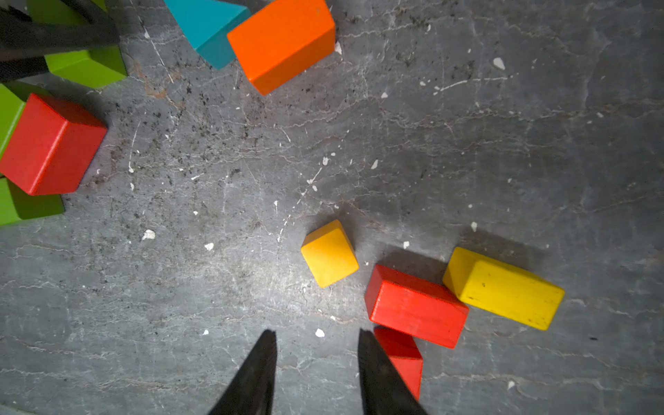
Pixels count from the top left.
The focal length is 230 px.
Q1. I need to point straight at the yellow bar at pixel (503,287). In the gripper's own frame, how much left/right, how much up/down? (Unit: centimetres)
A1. Right: 11.6 centimetres, down: 2.2 centimetres.

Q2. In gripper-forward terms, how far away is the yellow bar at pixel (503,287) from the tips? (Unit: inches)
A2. 2.0 inches.

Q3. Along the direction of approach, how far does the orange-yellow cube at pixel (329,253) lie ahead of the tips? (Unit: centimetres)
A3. 6.1 centimetres.

